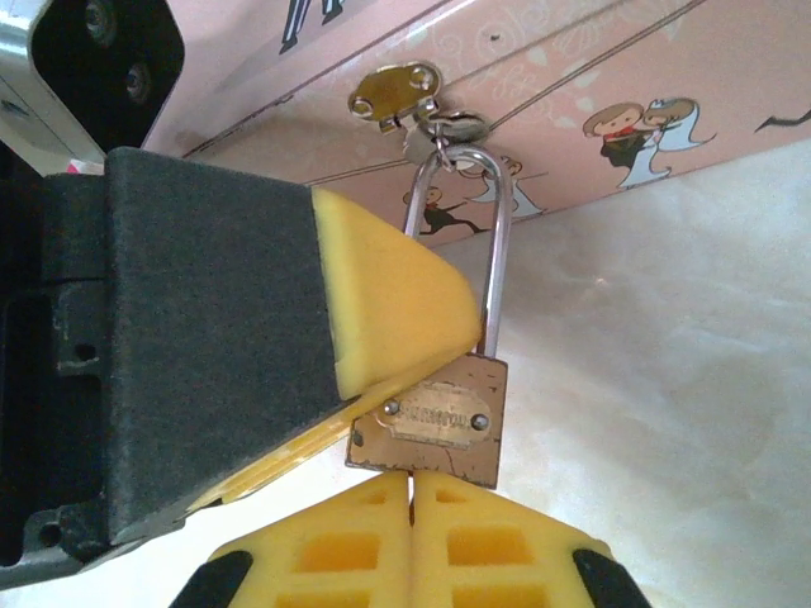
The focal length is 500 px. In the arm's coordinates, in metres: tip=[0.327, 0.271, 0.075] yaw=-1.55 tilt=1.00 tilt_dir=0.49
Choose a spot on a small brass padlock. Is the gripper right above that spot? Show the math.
Small brass padlock: at (431, 435)
Spot straight below the gripper: (409, 497)
Gap right in the image ≈ 0.005 m
Gap up in the image ≈ 0.011 m
Image right, in the arm's axes = (cos(yaw), sin(yaw)) = (cos(-1.55), sin(-1.55)) = (0.021, -1.000)
Image up, in the arm's axes = (-sin(yaw), cos(yaw)) = (1.000, 0.021)
Move = gap right × image right + gap up × image up = 0.005 × (0.021, -1.000) + 0.011 × (1.000, 0.021) = (0.011, -0.005) m
Goal = tip + move = (0.327, 0.271) + (0.011, -0.005) = (0.338, 0.266) m
Distance to move = √(0.011² + (-0.005)²) = 0.012 m
Lined up (within 0.02 m)? 0.012 < 0.02, so yes
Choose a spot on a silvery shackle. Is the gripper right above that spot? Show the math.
Silvery shackle: at (497, 242)
Spot straight below the gripper: (409, 497)
Gap right in the image ≈ 0.017 m
Gap up in the image ≈ 0.053 m
Image right, in the arm's axes = (cos(yaw), sin(yaw)) = (cos(-1.55), sin(-1.55)) = (0.021, -1.000)
Image up, in the arm's axes = (-sin(yaw), cos(yaw)) = (1.000, 0.021)
Move = gap right × image right + gap up × image up = 0.017 × (0.021, -1.000) + 0.053 × (1.000, 0.021) = (0.053, -0.016) m
Goal = tip + move = (0.327, 0.271) + (0.053, -0.016) = (0.380, 0.255) m
Distance to move = √(0.053² + (-0.016)²) = 0.055 m
Lined up (within 0.02 m)? 0.055 ≥ 0.02, so no
